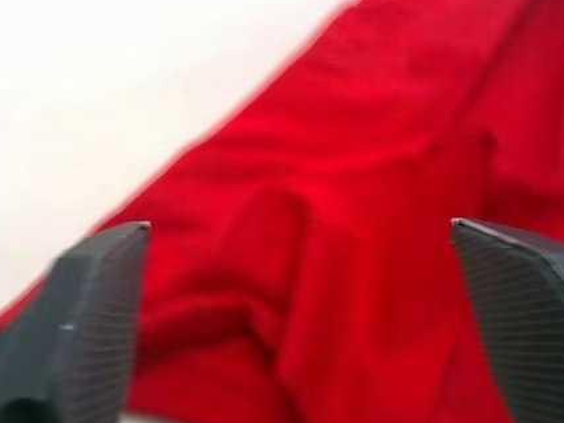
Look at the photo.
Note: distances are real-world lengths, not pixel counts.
d(the spot at pixel [282, 234], the spot at pixel [331, 260])	2.0 cm
d(the spot at pixel [372, 207], the spot at pixel [263, 361])	7.8 cm
d(the spot at pixel [382, 123], the spot at pixel [332, 7])	12.4 cm
